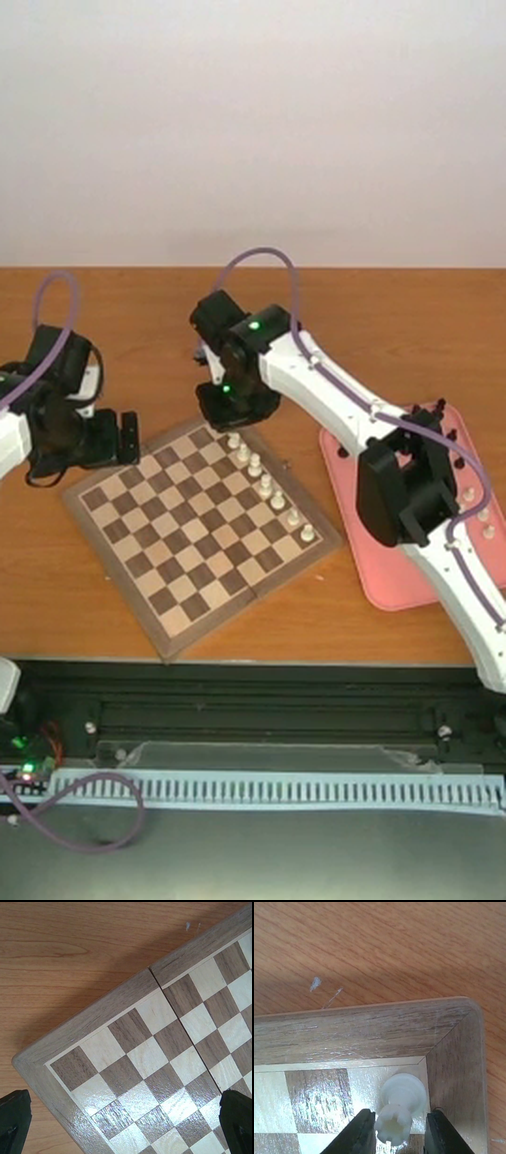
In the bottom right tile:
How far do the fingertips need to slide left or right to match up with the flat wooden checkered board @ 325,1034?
3.2 centimetres left.
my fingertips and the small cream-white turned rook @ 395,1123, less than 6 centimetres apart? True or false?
True.
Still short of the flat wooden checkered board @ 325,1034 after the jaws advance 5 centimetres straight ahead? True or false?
False.
